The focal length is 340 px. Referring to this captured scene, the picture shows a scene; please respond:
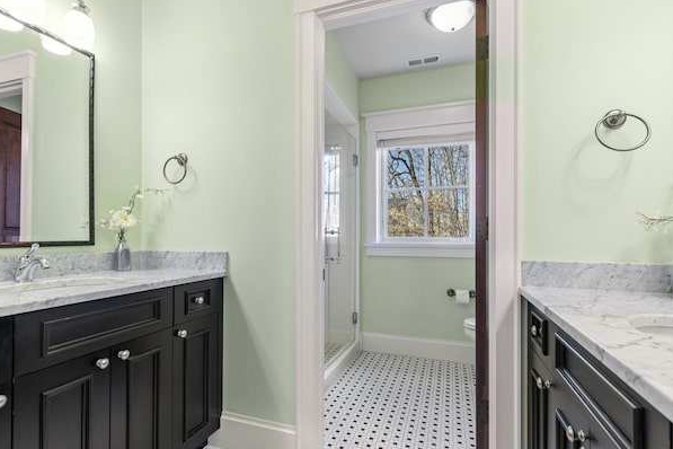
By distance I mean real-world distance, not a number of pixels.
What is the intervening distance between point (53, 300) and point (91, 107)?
3.68 ft

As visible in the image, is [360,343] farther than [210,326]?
Yes

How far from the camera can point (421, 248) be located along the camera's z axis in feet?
9.60

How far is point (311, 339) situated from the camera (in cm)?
156

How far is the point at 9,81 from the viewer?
1.37 m

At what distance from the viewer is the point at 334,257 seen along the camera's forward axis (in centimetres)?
294

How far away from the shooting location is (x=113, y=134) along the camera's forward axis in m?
1.77

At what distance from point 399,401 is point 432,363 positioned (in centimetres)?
74

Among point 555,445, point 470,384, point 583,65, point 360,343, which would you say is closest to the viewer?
point 555,445

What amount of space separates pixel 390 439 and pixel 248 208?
140 centimetres

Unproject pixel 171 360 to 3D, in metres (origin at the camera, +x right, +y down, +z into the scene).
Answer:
(-0.68, 0.57, 1.40)

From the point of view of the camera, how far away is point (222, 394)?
1.72m

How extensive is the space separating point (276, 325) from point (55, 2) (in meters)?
1.77

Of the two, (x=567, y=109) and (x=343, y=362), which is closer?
(x=567, y=109)

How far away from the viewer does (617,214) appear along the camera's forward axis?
122cm

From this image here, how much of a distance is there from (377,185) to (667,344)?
8.42 feet

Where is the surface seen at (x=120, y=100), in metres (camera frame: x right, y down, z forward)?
(-1.15, -0.65, 1.81)

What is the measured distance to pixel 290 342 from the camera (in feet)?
5.29

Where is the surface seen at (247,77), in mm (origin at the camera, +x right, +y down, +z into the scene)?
(-449, -739, 1720)

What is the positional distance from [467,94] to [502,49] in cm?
159

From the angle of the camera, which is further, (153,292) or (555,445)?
(153,292)

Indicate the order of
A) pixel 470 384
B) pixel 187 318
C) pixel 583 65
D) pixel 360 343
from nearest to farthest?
1. pixel 583 65
2. pixel 187 318
3. pixel 470 384
4. pixel 360 343

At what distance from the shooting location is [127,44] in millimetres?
1847
